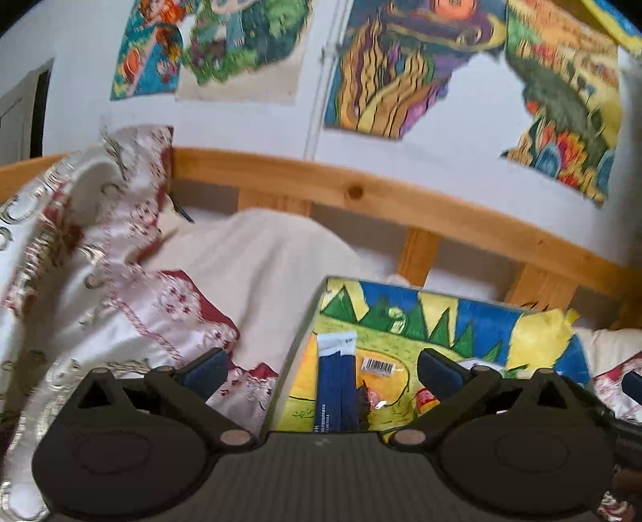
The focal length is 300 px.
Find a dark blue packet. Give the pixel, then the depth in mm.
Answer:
(336, 386), 266 mm

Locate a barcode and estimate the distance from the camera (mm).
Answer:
(379, 368), 294 mm

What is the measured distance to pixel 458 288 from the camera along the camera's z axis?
42.5 centimetres

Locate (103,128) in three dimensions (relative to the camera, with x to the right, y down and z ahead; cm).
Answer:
(-55.4, -37.9, 52.5)

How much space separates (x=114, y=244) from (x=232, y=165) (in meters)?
0.220

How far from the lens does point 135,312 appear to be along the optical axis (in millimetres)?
245

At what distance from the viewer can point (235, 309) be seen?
307 millimetres

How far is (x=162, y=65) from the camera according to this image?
1.422 feet

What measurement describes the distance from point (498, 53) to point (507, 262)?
34.6 cm

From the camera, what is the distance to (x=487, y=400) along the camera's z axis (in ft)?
0.249

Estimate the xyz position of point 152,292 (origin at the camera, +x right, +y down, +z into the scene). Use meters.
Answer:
(-0.173, 0.014, 0.266)

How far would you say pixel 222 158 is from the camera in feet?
1.396

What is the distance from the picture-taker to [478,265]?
40.5 centimetres

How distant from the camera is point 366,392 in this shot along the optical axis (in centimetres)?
27.0

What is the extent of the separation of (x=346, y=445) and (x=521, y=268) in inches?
17.19

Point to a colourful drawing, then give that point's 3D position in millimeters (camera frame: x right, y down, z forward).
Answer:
(441,321), at (149, 54, 351)

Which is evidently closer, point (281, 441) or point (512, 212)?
point (281, 441)

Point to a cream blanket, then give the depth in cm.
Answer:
(261,257), 35.8 cm

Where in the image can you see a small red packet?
(426, 400)

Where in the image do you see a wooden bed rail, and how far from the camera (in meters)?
(361, 193), 0.395 meters

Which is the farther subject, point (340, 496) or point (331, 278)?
point (331, 278)

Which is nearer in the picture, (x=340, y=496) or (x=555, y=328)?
(x=340, y=496)

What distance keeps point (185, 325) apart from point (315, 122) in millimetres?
362
